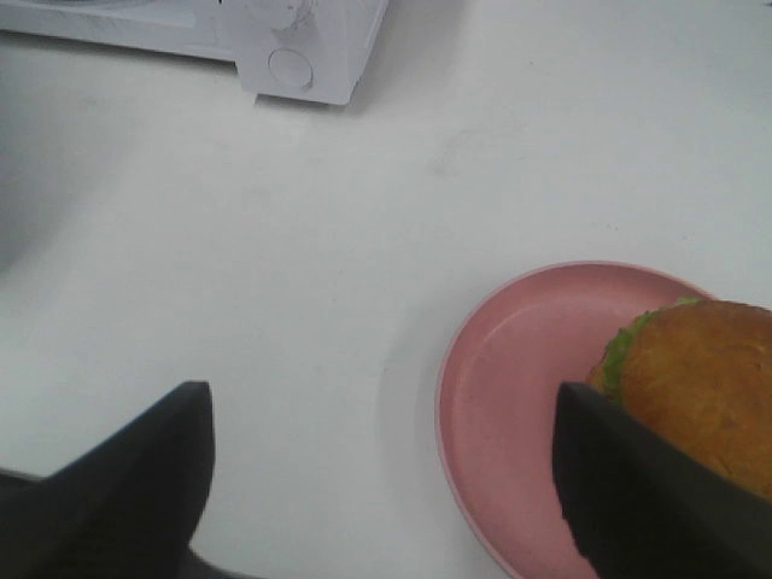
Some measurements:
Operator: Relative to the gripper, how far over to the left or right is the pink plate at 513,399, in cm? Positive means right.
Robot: 7.8
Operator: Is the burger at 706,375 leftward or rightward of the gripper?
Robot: right
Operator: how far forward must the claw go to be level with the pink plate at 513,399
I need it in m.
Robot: 0.197
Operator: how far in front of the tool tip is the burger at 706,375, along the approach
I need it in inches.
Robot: 5.2
